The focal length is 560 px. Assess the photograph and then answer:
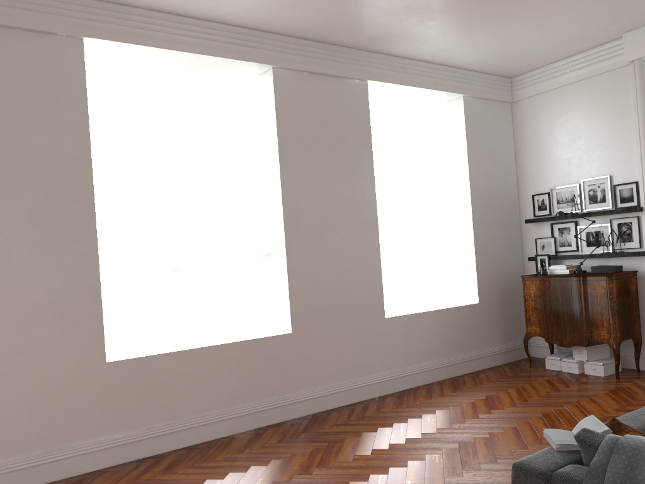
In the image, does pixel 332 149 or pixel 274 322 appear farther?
pixel 274 322

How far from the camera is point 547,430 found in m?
2.80

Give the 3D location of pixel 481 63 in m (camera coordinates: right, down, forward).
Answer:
(2.06, -2.48, 7.25)

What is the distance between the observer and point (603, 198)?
6.97 metres

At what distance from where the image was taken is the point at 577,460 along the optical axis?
8.21 ft

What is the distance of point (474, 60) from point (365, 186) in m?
2.32

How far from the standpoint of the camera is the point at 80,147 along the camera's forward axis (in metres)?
4.73

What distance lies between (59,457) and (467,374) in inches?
190

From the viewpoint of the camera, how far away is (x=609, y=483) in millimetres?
2188

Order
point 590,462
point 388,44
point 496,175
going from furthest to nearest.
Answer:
point 496,175 → point 388,44 → point 590,462

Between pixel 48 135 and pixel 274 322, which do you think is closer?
pixel 48 135

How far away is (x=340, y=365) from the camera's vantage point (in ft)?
20.1

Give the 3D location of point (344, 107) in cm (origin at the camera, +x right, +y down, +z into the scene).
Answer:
(25, -166, 633)

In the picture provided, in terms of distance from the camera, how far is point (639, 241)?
21.8 ft

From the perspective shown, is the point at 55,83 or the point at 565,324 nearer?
the point at 55,83

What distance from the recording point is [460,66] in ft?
24.0

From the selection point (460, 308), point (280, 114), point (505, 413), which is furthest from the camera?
point (460, 308)

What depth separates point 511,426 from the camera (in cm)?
500

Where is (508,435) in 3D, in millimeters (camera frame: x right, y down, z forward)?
(1583, 1548, 4765)

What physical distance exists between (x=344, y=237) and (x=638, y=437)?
4196mm

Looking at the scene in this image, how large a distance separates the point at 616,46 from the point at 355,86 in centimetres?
322

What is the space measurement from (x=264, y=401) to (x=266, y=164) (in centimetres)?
248

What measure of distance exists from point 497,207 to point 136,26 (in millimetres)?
5130
